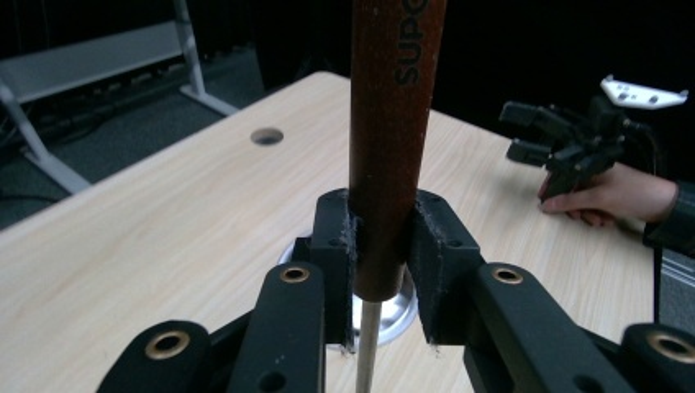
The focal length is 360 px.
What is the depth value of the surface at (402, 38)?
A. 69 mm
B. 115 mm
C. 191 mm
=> A.
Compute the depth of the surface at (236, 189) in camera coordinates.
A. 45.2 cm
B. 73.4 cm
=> A.
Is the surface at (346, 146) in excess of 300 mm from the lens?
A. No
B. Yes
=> B.
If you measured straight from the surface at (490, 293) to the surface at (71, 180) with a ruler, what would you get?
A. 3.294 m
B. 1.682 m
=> B.
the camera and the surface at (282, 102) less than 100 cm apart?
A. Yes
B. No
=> A.
